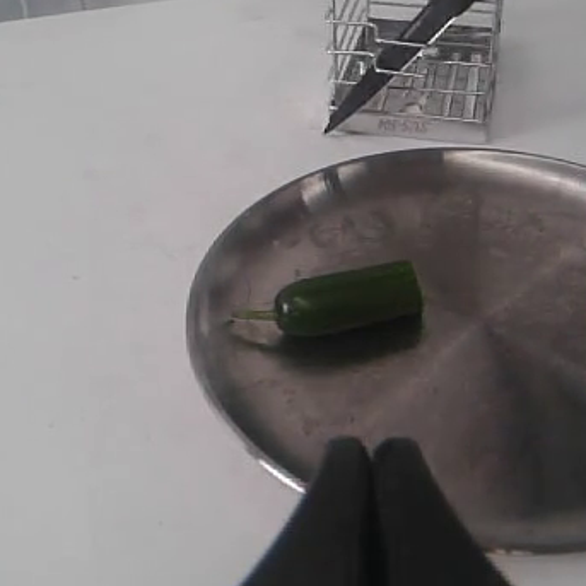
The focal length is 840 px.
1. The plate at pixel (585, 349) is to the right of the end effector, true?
Yes.
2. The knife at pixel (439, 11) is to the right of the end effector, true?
Yes.
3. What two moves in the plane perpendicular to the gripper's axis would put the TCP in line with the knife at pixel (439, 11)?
Right 43 millimeters / up 45 millimeters.
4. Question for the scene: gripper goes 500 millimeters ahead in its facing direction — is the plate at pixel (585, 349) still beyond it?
No.
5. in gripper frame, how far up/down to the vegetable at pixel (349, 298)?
Down 62 millimeters.
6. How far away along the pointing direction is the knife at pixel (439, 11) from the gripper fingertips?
393 millimeters.
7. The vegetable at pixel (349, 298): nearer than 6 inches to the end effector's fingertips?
No.
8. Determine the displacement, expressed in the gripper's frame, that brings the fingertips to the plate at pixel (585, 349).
Right 95 millimeters / down 84 millimeters / forward 226 millimeters.
